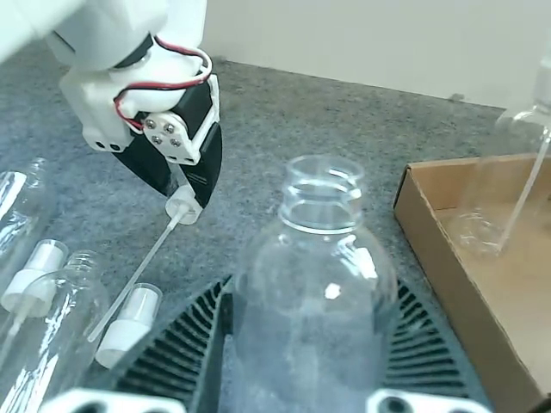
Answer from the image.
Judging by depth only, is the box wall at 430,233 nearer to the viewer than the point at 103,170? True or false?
true
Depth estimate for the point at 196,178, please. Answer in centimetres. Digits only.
22.4
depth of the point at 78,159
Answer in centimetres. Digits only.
31.3
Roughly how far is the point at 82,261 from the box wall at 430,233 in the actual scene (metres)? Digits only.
0.211
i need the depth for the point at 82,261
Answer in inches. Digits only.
9.4
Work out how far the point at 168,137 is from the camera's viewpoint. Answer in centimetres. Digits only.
18.9
